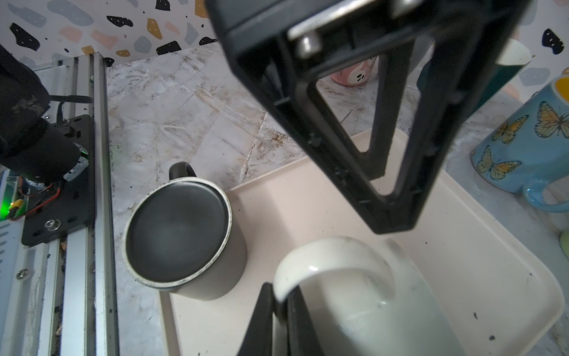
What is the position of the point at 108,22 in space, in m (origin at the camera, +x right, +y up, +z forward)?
(-0.376, 0.311, 0.424)

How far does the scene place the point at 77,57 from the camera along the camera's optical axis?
43.6 cm

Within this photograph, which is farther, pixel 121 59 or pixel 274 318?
pixel 121 59

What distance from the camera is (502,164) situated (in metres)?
0.272

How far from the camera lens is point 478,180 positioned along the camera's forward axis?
300 millimetres

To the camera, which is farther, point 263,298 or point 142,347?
point 142,347

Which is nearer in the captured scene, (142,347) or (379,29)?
(379,29)

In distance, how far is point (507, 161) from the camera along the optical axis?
0.266 m

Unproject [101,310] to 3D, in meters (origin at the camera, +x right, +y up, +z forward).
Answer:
(-0.186, -0.126, 0.203)

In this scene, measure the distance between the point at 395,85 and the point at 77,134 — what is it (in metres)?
0.433

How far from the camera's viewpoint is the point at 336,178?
7.2cm

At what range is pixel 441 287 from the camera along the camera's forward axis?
0.223 m

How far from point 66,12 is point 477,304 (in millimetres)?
779

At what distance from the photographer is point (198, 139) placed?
0.325 m

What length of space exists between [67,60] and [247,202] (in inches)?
20.62

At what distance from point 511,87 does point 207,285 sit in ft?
2.118

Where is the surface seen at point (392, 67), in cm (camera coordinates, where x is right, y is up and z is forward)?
(5.1, 4.9, 9.7)

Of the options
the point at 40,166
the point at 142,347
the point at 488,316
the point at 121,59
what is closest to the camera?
the point at 142,347

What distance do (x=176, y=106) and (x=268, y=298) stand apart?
1.245ft

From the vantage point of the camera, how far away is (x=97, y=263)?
8.92 inches

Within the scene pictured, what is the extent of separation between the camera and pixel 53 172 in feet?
0.837

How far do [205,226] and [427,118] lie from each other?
14.7cm

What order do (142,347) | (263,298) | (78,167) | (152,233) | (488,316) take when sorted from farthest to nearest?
(78,167)
(488,316)
(142,347)
(152,233)
(263,298)
